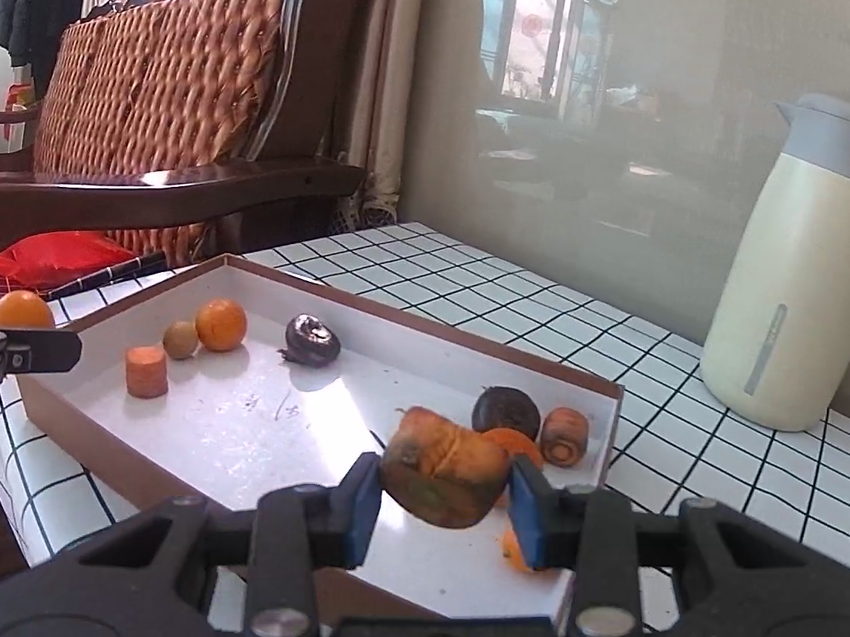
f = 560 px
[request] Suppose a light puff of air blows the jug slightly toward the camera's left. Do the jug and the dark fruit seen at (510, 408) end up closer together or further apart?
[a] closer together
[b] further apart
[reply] a
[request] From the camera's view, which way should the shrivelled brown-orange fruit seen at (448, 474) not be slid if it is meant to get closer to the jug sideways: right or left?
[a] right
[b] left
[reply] b
